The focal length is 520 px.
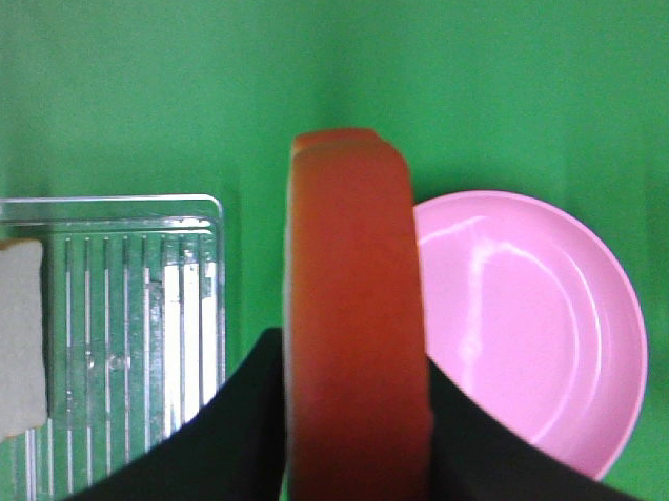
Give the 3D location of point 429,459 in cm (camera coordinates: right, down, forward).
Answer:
(1.3, 2.9, 7.3)

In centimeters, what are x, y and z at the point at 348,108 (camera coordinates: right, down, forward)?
(0.9, -9.3, 33.8)

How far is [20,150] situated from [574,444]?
1.299ft

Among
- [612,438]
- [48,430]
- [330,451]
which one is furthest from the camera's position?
[612,438]

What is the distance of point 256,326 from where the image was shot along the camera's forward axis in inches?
13.11

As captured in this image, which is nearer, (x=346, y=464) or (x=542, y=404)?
(x=346, y=464)

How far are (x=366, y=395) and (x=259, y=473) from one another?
2.2 cm

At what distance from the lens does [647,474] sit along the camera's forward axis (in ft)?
1.23

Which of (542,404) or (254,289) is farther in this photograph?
(542,404)

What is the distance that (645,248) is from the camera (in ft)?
1.22

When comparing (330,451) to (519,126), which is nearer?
(330,451)

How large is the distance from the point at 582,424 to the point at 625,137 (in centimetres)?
20.0

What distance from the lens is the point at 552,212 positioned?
33.0 centimetres

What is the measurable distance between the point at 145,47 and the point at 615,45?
31.8cm

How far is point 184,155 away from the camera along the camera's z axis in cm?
32.4

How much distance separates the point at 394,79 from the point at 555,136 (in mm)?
119

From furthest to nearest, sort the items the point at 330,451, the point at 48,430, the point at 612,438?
the point at 612,438
the point at 48,430
the point at 330,451

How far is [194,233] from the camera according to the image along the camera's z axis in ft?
1.07

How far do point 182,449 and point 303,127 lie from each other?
28.2 cm

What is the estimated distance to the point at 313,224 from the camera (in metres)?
0.08

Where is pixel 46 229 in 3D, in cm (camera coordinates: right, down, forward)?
(-17.3, -1.3, 31.3)

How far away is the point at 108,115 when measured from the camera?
0.32 metres

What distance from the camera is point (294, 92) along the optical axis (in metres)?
0.33
